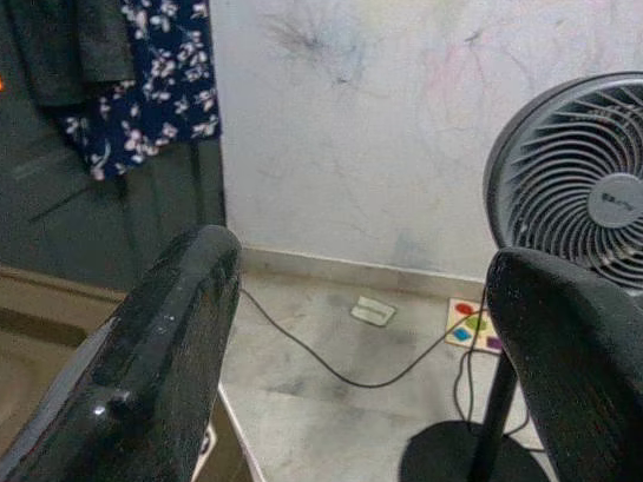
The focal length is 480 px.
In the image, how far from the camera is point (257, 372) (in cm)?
114.4

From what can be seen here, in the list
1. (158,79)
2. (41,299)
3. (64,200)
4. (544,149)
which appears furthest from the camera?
(158,79)

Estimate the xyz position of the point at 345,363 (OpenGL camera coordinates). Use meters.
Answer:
(0.057, -0.300, -1.180)

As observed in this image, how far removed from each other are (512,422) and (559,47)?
33.32 inches

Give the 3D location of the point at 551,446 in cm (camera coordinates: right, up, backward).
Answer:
(3.7, -3.3, -7.7)

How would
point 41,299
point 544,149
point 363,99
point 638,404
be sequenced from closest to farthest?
point 638,404 < point 41,299 < point 544,149 < point 363,99

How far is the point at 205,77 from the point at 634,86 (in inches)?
31.66

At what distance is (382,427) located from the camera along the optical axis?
1.021 m

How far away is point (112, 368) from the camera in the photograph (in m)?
0.060

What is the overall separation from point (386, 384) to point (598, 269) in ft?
2.233

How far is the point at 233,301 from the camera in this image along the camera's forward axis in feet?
0.324

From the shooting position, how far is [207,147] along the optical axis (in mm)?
1289

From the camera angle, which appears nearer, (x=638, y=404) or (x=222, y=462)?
(x=638, y=404)

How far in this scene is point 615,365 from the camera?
0.060 metres

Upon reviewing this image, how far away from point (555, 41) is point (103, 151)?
98.1 centimetres

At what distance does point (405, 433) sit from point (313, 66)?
891mm

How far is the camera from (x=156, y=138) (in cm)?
96.9

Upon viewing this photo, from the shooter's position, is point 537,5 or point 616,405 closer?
point 616,405

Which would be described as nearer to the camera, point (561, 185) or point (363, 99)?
point (561, 185)

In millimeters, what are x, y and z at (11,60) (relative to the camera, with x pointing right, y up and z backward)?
(-435, 253, -676)

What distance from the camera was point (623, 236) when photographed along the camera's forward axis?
52.3 cm

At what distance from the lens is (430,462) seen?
928 mm

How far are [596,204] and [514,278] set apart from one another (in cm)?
49.3
